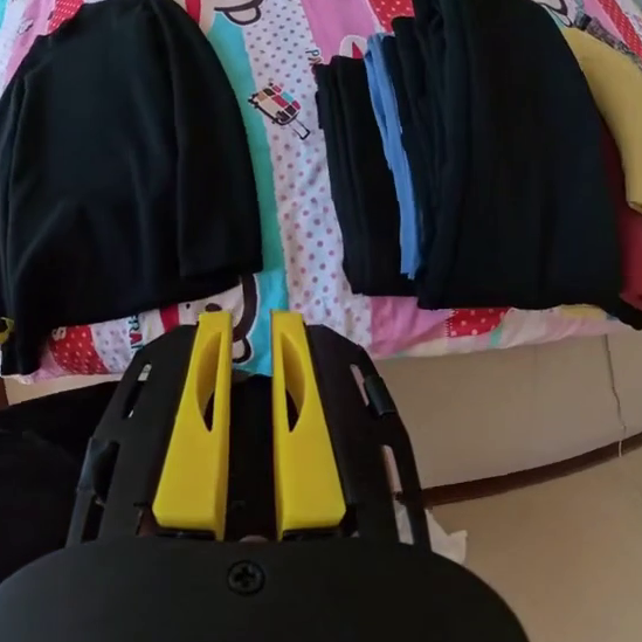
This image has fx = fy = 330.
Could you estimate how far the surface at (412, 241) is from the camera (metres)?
0.344 meters
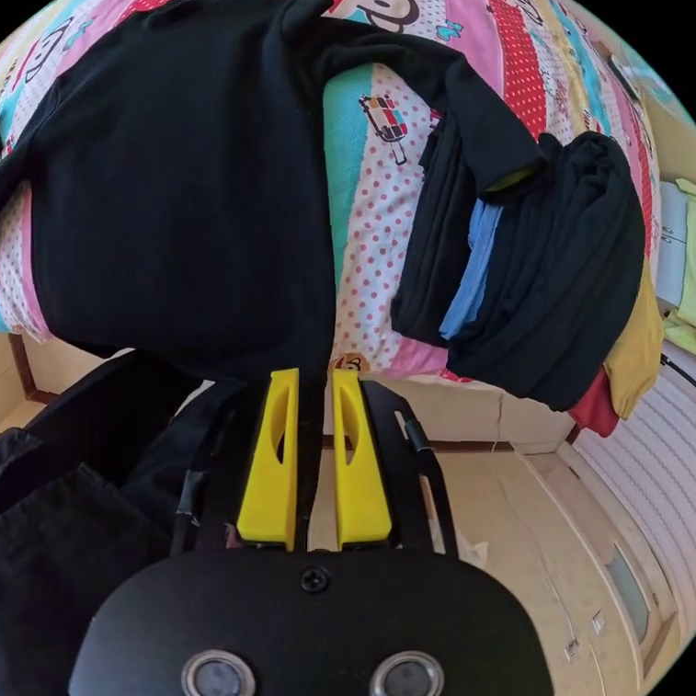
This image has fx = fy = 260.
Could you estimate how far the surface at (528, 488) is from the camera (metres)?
1.203 meters
